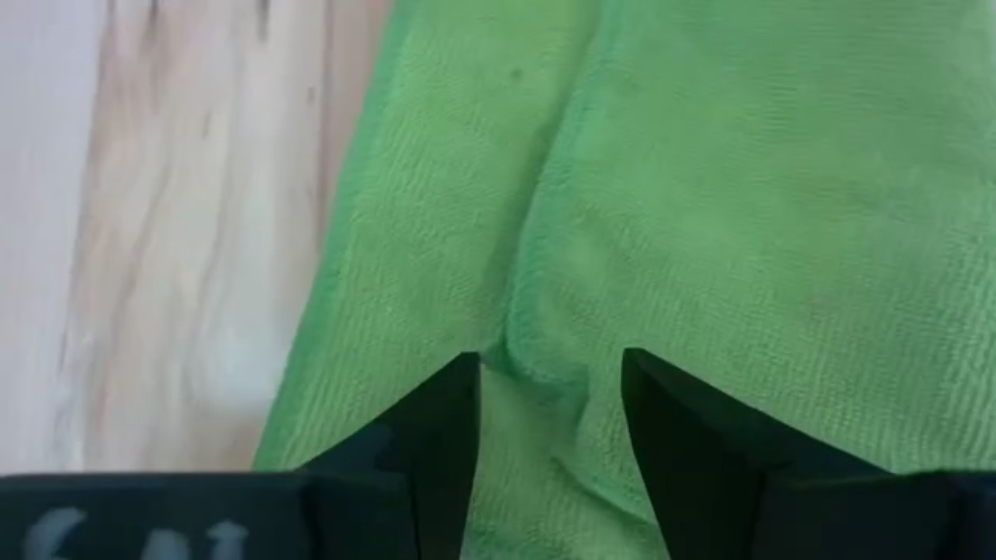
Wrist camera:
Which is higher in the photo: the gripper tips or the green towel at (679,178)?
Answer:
The green towel at (679,178) is higher in the photo.
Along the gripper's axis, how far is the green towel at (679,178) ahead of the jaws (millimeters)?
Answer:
I'd say 38 mm.
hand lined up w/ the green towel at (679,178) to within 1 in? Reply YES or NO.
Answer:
NO.
